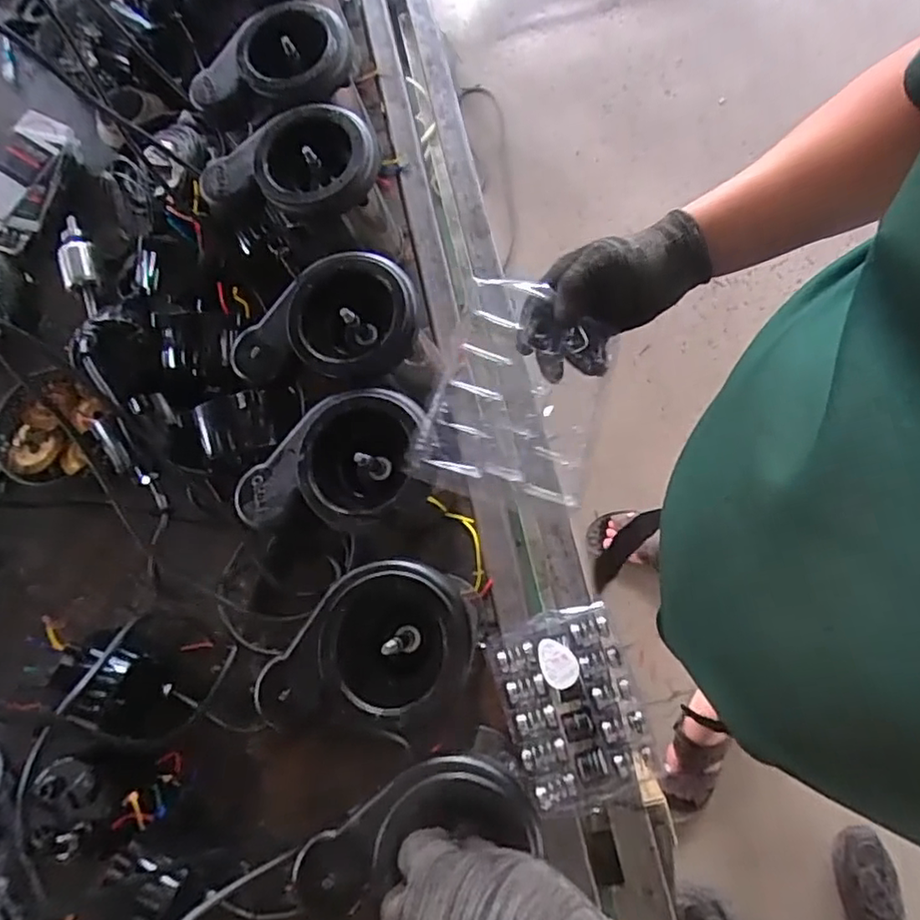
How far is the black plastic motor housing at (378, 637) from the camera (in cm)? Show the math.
Endpoints: (263, 667), (472, 666)
Real span ≈ 16.7 cm
Apparent span = sqrt((472 - 263)^2 + (667 - 666)^2) = 209 px
Focal length ≈ 610 px
Depth = focal length * real span / apparent span = 610 * 16.7 / 209 = 48.7 cm
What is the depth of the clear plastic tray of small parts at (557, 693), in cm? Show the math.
Endpoints: (535, 616), (603, 800)
Real span ≈ 19.2 cm
Apparent span = sqrt((603 - 535)^2 + (800 - 616)^2) = 196 px
Depth = focal length * real span / apparent span = 610 * 19.2 / 196 = 59.8 cm
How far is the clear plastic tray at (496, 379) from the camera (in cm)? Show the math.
Endpoints: (501, 277), (452, 488)
Real span ≈ 17.3 cm
Apparent span = sqrt((501 - 452)^2 + (488 - 277)^2) = 217 px
Depth = focal length * real span / apparent span = 610 * 17.3 / 217 = 48.6 cm
